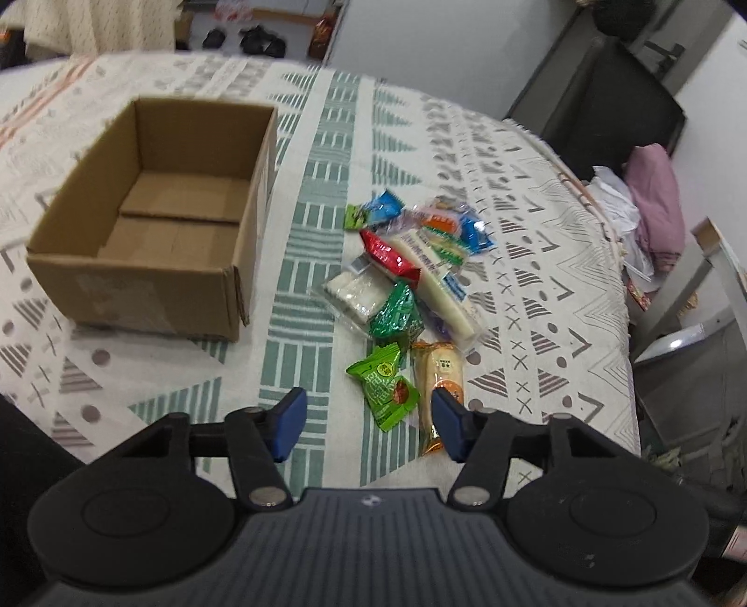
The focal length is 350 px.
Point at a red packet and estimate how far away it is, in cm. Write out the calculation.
Pixel: (387, 256)
Edge pixels: (360, 237), (418, 282)
Size in the image = √((418 − 360)² + (282 − 237)²) = 73 px
Actual size ≈ 6.0 cm
Distance = focal length × actual size ÷ size in the image = 350 × 6.0 ÷ 73 = 28.8 cm
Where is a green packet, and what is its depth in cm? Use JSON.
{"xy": [392, 397], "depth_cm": 25.6}
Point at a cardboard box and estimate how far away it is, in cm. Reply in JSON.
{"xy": [149, 239], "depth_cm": 26.5}
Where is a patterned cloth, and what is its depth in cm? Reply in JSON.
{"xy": [548, 292], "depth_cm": 40.4}
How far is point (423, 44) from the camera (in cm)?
119.6
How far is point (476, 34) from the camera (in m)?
1.121
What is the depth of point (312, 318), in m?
0.287
